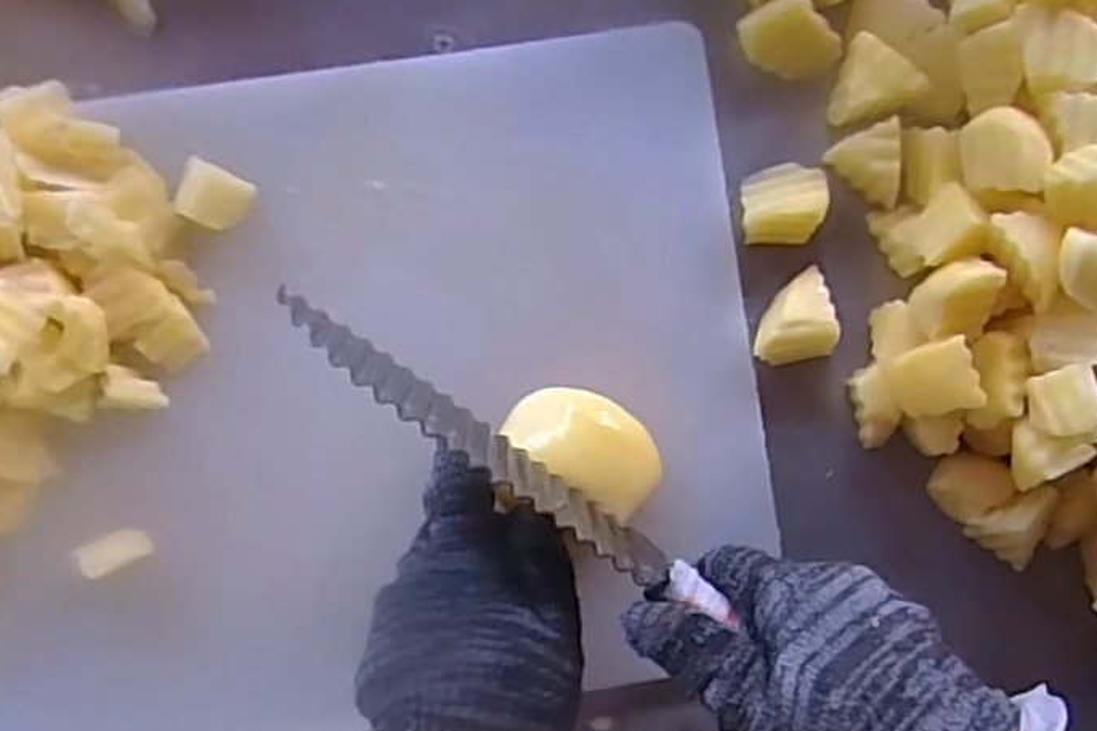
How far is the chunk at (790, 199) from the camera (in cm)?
38.5
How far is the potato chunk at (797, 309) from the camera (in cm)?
38.5
